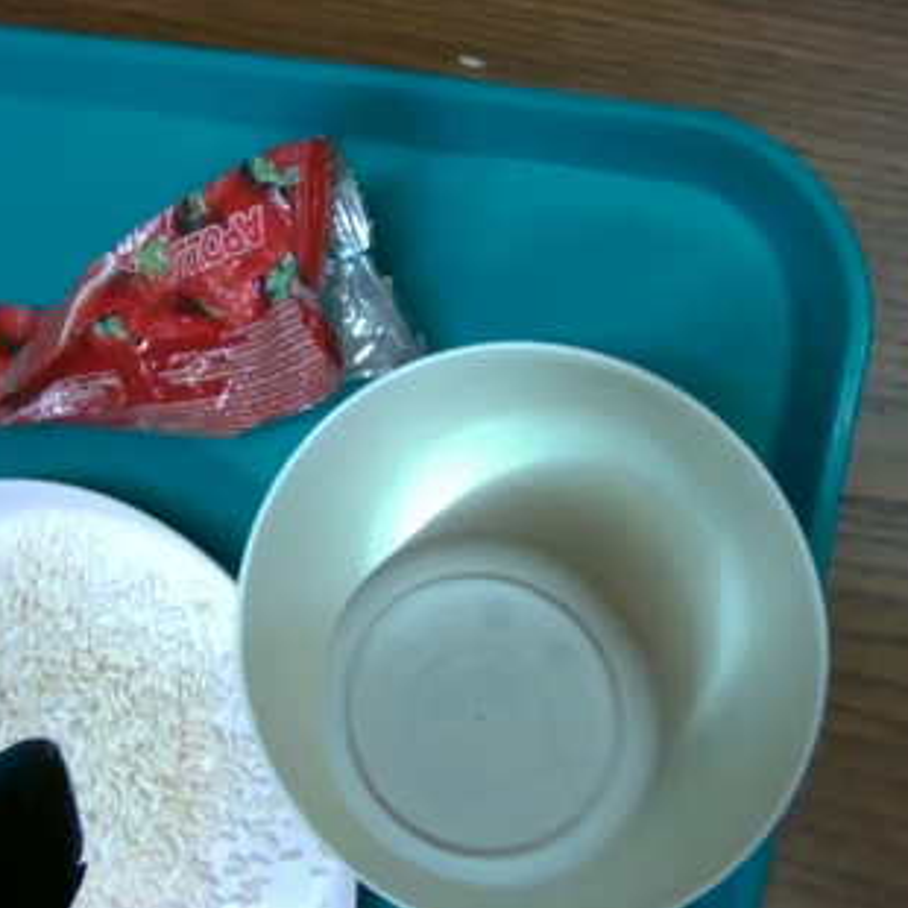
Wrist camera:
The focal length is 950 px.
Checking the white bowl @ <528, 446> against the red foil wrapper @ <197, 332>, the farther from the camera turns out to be the red foil wrapper.
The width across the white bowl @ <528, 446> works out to 11.6 cm.
